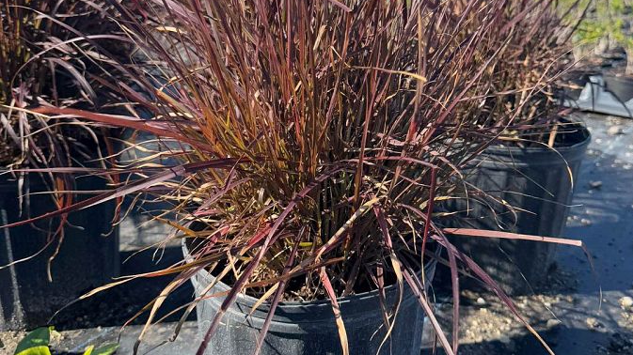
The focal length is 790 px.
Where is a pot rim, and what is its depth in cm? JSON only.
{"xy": [308, 306], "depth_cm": 85.1}
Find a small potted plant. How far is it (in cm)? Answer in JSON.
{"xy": [533, 128], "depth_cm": 132.6}
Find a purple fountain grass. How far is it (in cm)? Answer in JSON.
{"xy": [308, 92], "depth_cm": 85.6}
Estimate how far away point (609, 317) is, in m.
1.406
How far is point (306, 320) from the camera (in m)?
0.854
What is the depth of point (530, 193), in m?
1.422
